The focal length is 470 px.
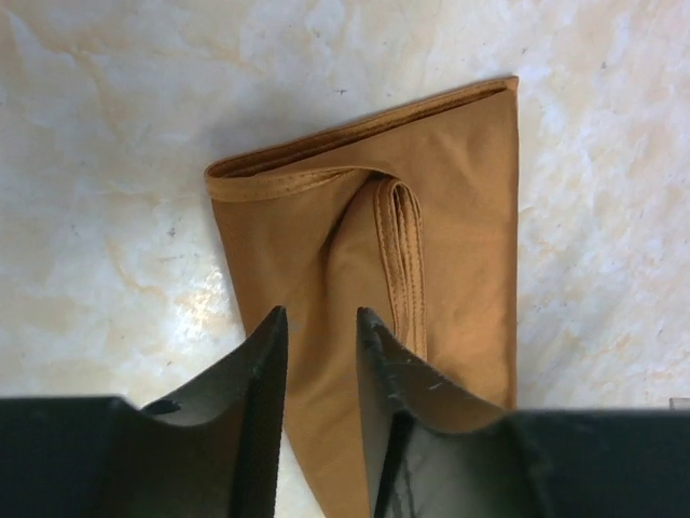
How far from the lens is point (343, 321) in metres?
0.235

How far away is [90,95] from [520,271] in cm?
25.3

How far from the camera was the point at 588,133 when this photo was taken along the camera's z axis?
0.277 meters

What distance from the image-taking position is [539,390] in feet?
1.219

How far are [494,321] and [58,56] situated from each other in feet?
0.856

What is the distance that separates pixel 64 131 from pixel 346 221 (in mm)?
119

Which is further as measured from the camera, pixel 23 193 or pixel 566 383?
pixel 566 383

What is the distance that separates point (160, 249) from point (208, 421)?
13.5 cm

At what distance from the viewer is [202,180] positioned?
0.178m

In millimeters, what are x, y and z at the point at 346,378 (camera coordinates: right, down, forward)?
(0, 64, 251)

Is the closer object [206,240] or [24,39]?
[24,39]

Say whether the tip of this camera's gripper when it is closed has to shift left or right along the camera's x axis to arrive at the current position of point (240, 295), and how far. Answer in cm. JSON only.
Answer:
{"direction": "left", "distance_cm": 3.9}

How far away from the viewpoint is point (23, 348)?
0.554 feet

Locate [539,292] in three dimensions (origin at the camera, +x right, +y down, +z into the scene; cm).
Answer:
(13.0, 2.3, 31.9)

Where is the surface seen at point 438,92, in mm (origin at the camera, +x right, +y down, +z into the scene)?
(42, -76, 215)

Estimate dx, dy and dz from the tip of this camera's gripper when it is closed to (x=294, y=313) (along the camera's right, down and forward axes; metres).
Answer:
(-0.017, 0.007, 0.072)

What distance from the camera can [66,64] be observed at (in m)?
0.142

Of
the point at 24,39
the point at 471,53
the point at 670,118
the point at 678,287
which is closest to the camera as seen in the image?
the point at 24,39

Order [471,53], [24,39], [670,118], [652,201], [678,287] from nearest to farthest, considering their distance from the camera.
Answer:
[24,39] → [471,53] → [670,118] → [652,201] → [678,287]

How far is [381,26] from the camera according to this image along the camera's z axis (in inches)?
7.45

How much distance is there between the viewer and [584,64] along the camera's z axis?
0.833 ft

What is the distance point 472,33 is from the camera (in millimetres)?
212

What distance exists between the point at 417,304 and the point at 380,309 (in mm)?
23

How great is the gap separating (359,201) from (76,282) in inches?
4.84

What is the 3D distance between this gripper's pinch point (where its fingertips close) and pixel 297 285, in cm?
6.8

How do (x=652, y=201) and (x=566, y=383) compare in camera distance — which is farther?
(x=566, y=383)

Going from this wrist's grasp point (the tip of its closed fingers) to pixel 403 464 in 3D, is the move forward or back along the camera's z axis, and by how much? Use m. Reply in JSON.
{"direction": "back", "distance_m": 0.084}
